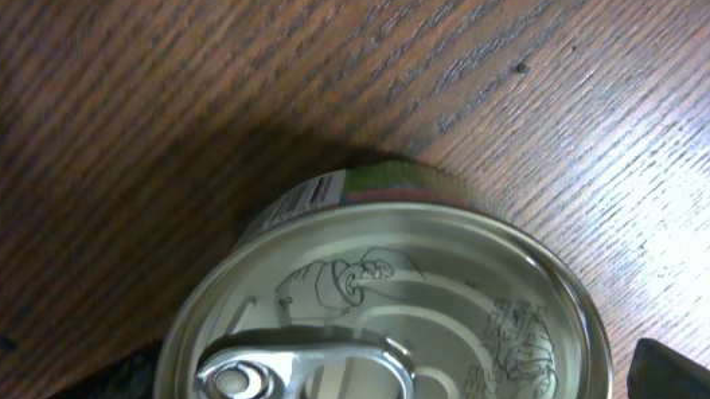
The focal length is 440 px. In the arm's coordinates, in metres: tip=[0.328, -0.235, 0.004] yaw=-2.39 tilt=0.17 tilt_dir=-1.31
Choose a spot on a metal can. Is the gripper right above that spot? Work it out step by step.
Metal can: at (381, 257)
Spot straight below the gripper: (405, 362)
Error right in the image ~ -0.005 m
Error up in the image ~ 0.032 m
Image right, in the arm's axes = (cos(yaw), sin(yaw)) = (cos(-2.39), sin(-2.39)) = (-0.731, -0.683)
Image up, in the arm's axes = (-sin(yaw), cos(yaw)) = (0.683, -0.731)
Move = error right * image right + error up * image up = -0.005 * (-0.731, -0.683) + 0.032 * (0.683, -0.731) = (0.026, -0.020) m
Goal = tip + move = (0.328, -0.235) + (0.026, -0.020) = (0.354, -0.255) m
Distance to move = sqrt(0.026**2 + (-0.020)**2) = 0.033 m
Lined up (within 0.02 m)? 0.033 >= 0.02, so no
